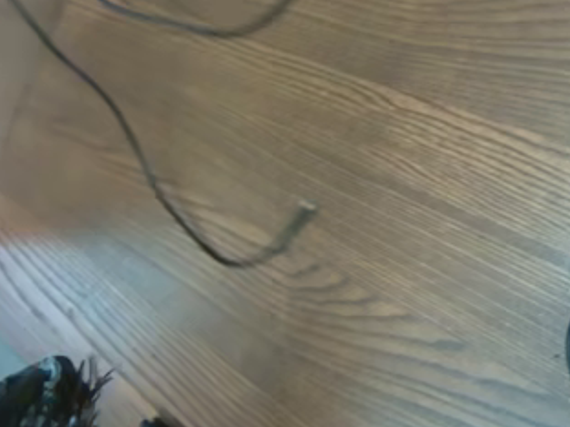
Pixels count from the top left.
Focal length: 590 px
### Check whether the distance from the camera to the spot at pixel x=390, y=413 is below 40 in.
yes

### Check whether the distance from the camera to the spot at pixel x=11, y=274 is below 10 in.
no

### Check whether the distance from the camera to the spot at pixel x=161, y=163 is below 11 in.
no

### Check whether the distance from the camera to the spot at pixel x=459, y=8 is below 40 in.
yes

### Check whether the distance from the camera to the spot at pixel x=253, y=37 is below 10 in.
no

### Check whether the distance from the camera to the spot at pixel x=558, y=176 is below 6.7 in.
no

